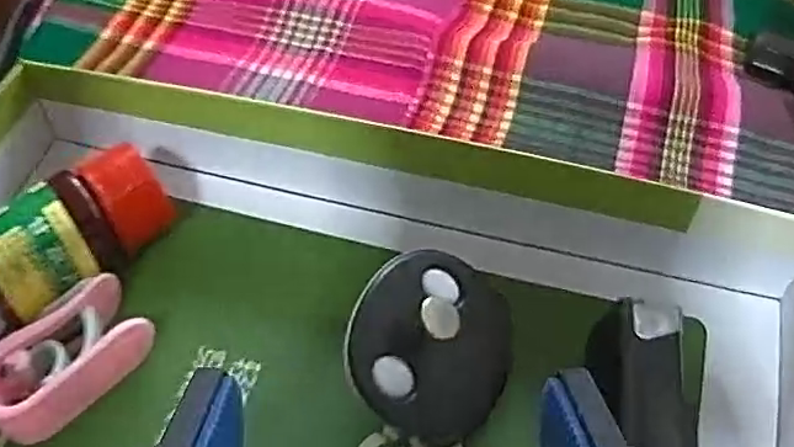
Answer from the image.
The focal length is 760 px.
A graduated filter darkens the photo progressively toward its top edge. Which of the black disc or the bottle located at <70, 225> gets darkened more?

The bottle

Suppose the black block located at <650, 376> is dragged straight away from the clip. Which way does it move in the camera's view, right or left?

Right

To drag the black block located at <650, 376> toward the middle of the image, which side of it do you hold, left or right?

Left

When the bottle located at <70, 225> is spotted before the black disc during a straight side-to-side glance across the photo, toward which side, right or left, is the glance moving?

Right

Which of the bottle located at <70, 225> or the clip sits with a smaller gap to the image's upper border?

The bottle

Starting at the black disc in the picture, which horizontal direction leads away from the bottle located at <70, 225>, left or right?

Right

